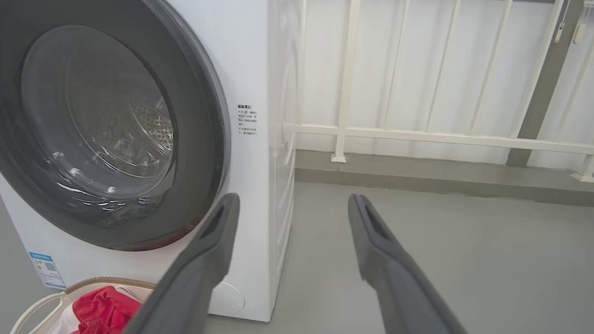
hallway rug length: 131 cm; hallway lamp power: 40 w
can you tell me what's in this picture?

a white front-loading washing machine stands on a grey floor beside a white railing, with a basket holding something red and white in the corner and two dark gripper fingers in front.

Give the depth of the white railing located at (431, 134) relative to the camera. Measure in centimeters.

approximately 122.0 centimeters

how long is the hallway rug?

131 cm

For this image, determine the depth of the point at (486, 176). Measure in centimeters.

approximately 127.4 centimeters

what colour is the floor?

the floor is grey.

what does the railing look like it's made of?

painted metal

